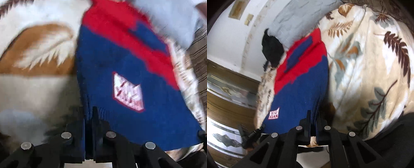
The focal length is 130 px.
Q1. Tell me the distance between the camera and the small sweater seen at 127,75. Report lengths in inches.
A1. Around 10.1 in

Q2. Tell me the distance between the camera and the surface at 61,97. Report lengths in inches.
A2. Around 6.4 in

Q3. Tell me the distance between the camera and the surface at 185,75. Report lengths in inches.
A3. Around 23.0 in

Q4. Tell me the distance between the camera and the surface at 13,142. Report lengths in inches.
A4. Around 4.2 in

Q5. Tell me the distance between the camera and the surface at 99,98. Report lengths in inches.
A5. Around 7.2 in

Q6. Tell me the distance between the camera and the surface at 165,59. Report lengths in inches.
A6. Around 17.7 in

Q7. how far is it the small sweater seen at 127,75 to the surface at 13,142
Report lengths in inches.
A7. Around 8.9 in

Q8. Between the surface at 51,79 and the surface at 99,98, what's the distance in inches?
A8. Around 2.8 in

